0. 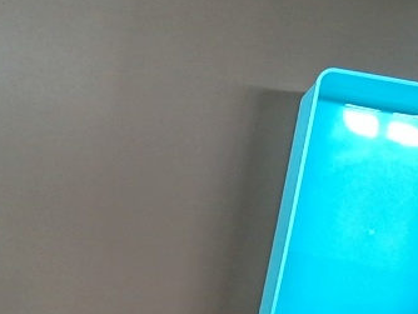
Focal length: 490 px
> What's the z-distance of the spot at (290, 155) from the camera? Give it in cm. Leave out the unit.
57
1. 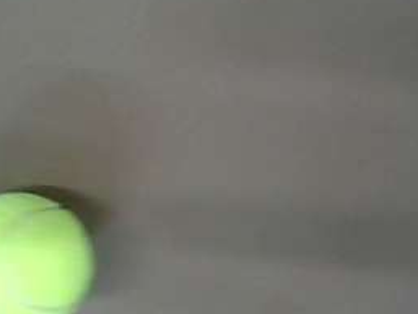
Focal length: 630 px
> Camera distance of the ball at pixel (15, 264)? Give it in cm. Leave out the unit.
27
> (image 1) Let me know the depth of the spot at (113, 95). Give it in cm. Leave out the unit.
29
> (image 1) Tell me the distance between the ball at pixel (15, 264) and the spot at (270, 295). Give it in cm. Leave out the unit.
14
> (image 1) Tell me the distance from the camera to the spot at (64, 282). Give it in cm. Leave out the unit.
28
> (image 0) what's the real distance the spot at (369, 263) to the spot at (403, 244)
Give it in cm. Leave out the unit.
5
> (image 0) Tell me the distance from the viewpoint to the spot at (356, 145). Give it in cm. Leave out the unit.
59
